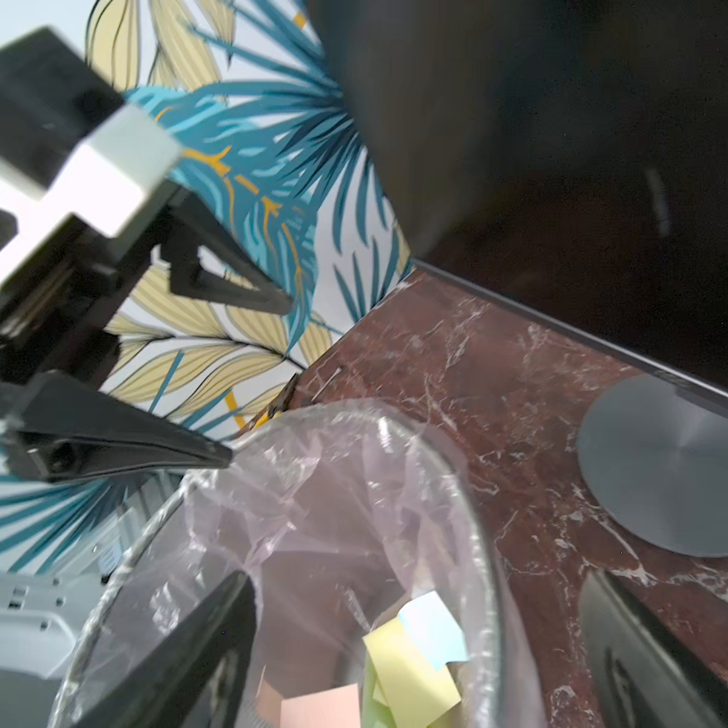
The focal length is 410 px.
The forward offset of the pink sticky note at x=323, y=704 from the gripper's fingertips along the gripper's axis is 0.087 m.
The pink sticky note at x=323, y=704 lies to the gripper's left.
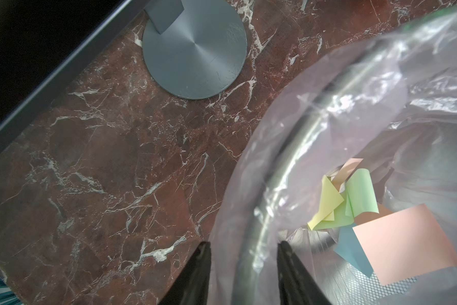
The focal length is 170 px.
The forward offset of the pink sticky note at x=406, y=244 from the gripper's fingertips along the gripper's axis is 0.051 m.
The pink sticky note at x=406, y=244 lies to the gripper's right.
